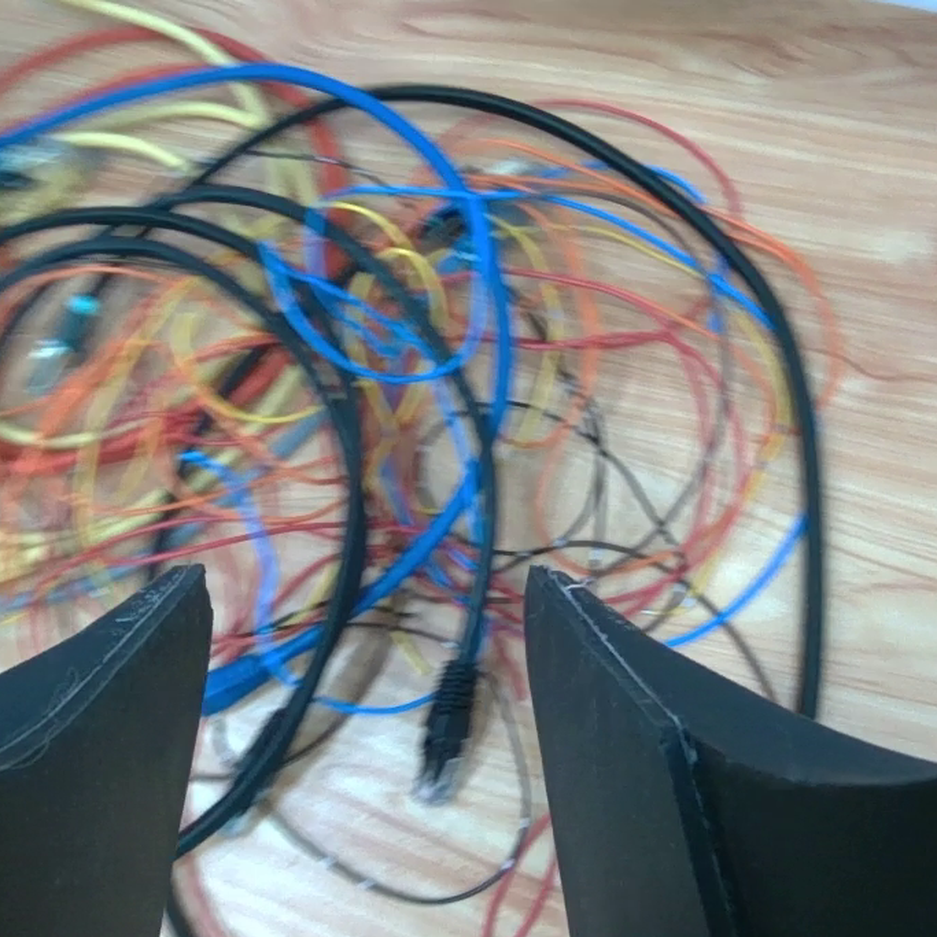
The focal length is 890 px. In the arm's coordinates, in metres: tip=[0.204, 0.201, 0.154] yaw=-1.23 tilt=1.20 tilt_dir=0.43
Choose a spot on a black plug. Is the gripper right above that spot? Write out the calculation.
Black plug: pixel (447, 720)
Spot straight below the gripper: (464, 670)
Gap right in the picture ≈ -0.006 m
Gap up in the picture ≈ -0.015 m
Picture right, in the arm's axes = (cos(yaw), sin(yaw)) = (cos(-1.23), sin(-1.23)) = (0.334, -0.942)
Picture up, in the arm's axes = (-sin(yaw), cos(yaw)) = (0.942, 0.334)
Move = gap right × picture right + gap up × picture up = -0.006 × (0.334, -0.942) + (-0.015) × (0.942, 0.334) = (-0.016, 0.001) m
New position = tip + move = (0.204, 0.201) + (-0.016, 0.001) = (0.188, 0.202) m
Length of the move = √((-0.016)² + 0.001²) = 0.016 m
Lined up (within 0.02 m)? 0.016 < 0.02, so yes
